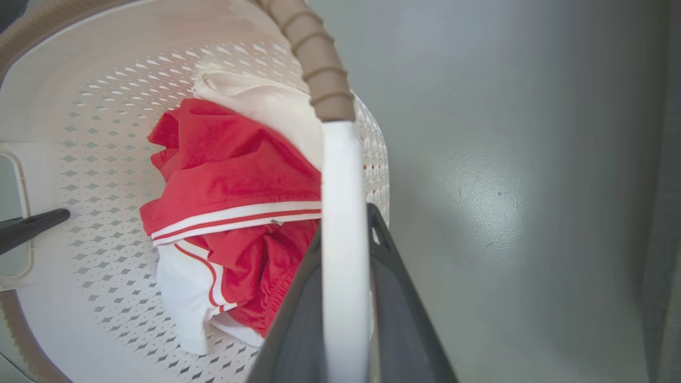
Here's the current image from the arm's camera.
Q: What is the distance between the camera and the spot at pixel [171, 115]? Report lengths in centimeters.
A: 22.2 cm
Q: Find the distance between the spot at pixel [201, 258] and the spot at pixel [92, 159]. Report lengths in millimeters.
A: 134 mm
